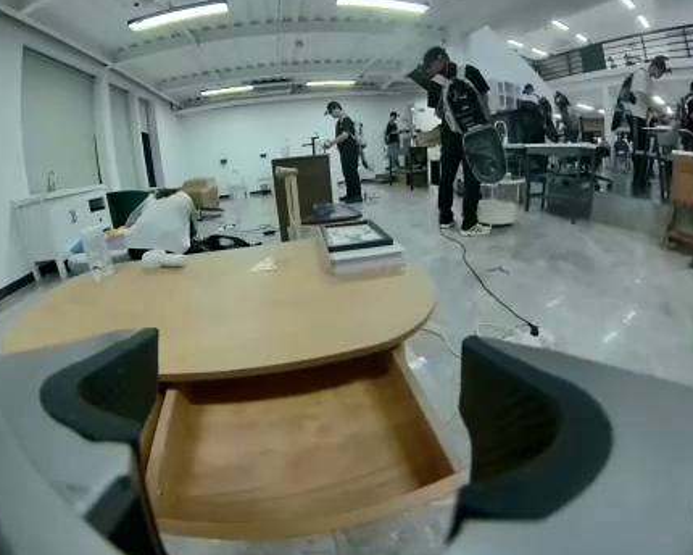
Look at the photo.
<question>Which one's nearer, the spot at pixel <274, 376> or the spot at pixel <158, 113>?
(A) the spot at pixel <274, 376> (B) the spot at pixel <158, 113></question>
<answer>(A)</answer>
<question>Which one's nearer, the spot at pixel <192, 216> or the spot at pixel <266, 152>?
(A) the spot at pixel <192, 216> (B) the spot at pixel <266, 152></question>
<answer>(A)</answer>
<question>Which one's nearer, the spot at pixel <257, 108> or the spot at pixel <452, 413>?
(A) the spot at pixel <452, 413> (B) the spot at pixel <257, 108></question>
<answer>(A)</answer>
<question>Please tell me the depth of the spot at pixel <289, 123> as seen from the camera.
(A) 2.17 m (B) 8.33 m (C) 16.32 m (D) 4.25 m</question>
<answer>(D)</answer>
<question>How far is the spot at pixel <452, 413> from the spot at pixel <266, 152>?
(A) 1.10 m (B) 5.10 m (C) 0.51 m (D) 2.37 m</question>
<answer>(B)</answer>
